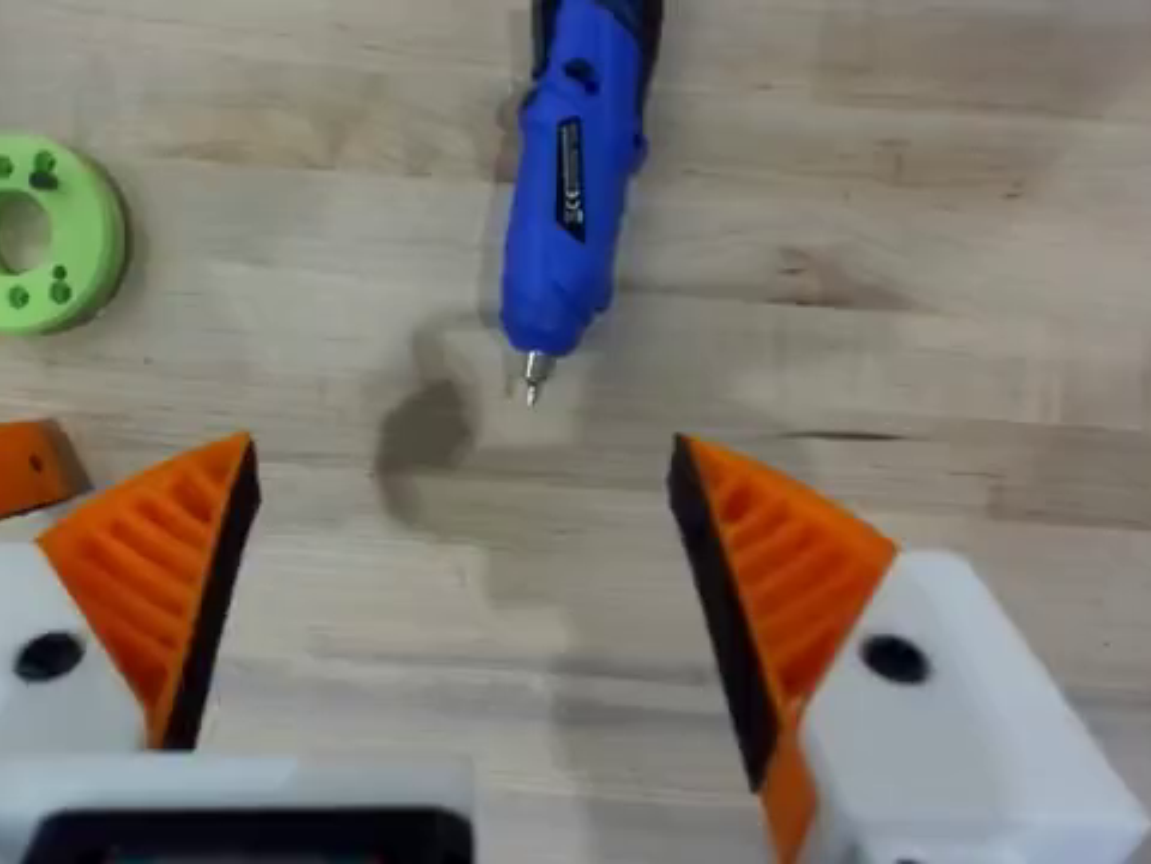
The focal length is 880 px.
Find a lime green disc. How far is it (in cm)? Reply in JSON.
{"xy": [5, 166], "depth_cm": 39.1}
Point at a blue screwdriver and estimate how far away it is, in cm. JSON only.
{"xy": [591, 34], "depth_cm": 36.2}
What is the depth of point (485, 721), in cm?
42.0
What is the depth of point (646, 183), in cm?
40.3
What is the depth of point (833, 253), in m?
0.404
